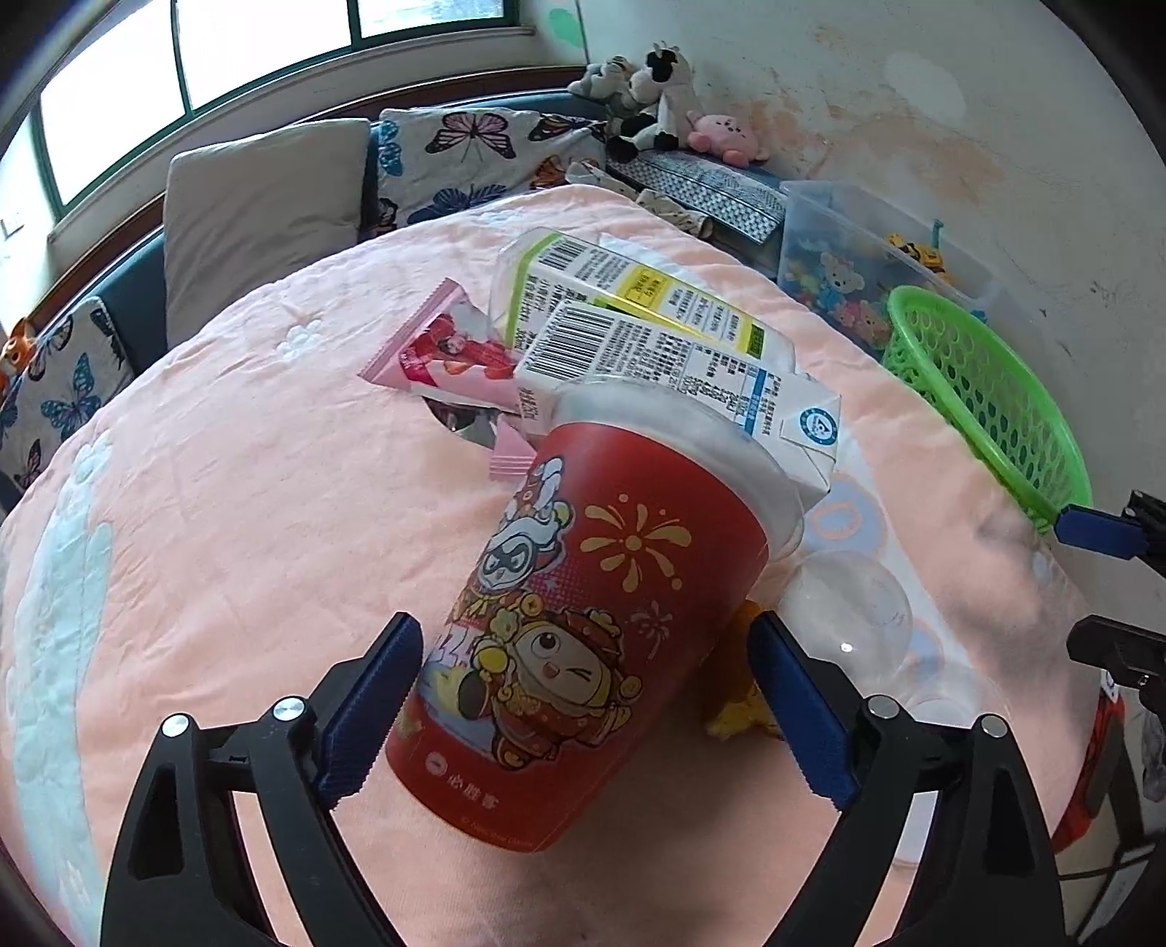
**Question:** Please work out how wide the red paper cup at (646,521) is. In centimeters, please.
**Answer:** Around 5.9 cm, I'd say.

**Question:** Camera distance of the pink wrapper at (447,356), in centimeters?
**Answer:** Somewhere near 20.4 cm.

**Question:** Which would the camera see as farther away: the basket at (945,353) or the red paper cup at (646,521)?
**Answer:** That would be the basket.

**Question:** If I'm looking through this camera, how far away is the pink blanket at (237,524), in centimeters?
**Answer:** It's 18.1 cm away.

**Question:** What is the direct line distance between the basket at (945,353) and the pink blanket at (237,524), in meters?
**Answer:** Just about 0.617 m.

